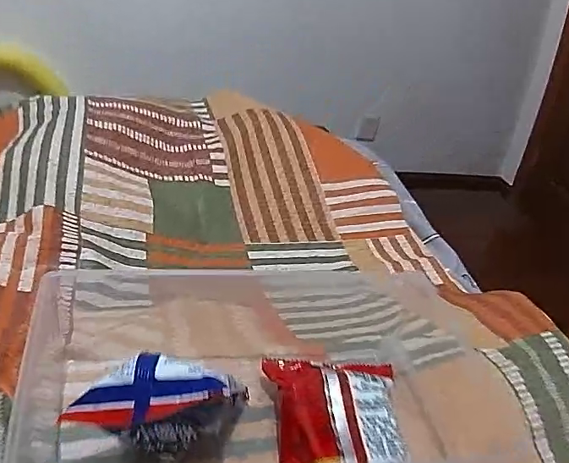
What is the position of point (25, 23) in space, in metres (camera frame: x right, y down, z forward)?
(-0.681, -0.616, 1.242)

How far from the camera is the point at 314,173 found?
0.717 metres

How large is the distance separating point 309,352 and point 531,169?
2175 millimetres

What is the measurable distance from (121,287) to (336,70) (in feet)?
5.259

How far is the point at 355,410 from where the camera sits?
0.290m

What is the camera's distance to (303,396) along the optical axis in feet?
0.968

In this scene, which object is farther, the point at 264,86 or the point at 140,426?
the point at 264,86

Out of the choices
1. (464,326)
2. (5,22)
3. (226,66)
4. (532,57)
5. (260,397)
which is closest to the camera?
(260,397)

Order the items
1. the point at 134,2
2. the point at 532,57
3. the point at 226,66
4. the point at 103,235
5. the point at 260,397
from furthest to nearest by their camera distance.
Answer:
the point at 532,57 → the point at 226,66 → the point at 134,2 → the point at 103,235 → the point at 260,397

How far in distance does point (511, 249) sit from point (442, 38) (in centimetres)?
87.5

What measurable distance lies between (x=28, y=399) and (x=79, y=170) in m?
0.387

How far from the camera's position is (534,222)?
2.197m

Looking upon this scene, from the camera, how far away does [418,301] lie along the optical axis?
1.154ft

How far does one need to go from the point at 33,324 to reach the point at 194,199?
38.8 centimetres

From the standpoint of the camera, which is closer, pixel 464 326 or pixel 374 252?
pixel 464 326

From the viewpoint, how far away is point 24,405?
21.0 centimetres

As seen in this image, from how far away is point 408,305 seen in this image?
14.24 inches

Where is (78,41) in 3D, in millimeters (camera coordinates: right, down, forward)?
(-561, -568, 1344)

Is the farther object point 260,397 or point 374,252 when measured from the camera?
point 374,252

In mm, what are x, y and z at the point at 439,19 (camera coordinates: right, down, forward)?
(593, -817, 1804)

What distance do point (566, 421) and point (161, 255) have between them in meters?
0.424

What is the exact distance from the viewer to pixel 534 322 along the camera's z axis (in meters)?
0.427

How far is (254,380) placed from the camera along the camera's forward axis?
33.9cm
